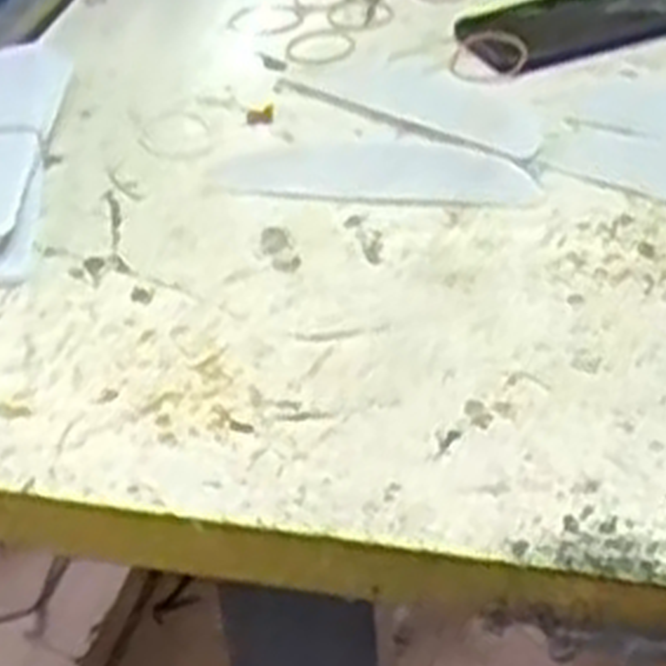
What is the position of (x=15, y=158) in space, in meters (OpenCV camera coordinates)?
(-0.190, -0.104, 0.864)

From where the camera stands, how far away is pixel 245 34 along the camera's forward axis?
1.045m

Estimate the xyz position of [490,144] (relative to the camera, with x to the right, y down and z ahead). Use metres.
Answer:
(0.097, -0.115, 0.886)

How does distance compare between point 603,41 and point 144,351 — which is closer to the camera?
point 144,351

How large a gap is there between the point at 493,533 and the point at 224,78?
1.556 ft

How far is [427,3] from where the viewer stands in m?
1.069

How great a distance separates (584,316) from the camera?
733mm

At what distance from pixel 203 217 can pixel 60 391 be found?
173 mm

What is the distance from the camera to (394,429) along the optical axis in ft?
2.161

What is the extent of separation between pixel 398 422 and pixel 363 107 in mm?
330

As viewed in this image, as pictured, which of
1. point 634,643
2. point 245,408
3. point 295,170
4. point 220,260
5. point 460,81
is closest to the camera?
point 634,643

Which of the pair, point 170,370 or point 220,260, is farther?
point 220,260

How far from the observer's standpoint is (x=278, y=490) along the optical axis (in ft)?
2.071

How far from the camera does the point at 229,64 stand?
1002 mm

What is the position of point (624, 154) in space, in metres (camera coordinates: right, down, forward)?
(0.174, -0.106, 0.859)

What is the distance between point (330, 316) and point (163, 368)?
0.093m

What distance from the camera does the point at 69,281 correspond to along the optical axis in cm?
78.5

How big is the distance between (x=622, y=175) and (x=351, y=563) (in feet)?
1.144

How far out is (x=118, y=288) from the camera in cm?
77.5

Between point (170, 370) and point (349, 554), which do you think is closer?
point (349, 554)

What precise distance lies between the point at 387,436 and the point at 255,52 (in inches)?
17.48

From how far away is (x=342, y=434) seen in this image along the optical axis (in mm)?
657

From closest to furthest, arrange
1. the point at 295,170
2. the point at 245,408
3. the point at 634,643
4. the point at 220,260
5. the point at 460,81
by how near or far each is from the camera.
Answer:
the point at 634,643
the point at 245,408
the point at 220,260
the point at 295,170
the point at 460,81
